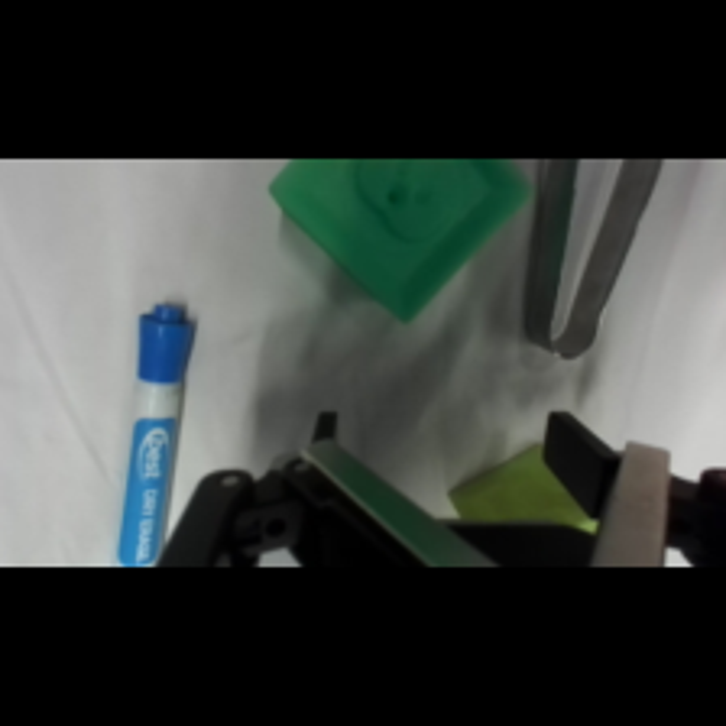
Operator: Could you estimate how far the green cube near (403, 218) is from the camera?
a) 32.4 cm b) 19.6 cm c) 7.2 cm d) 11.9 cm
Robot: d
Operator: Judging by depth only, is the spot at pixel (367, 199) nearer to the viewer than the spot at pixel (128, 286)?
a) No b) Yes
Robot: b
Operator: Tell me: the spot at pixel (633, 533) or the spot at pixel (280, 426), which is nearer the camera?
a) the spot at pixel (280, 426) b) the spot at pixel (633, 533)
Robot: b
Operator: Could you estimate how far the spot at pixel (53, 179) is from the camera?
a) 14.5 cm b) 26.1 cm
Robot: a
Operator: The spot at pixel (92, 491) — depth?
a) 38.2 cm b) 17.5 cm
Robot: b
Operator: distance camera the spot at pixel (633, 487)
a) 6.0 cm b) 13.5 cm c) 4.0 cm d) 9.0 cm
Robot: d
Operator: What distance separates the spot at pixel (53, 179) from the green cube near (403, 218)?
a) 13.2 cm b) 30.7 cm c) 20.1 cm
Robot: a
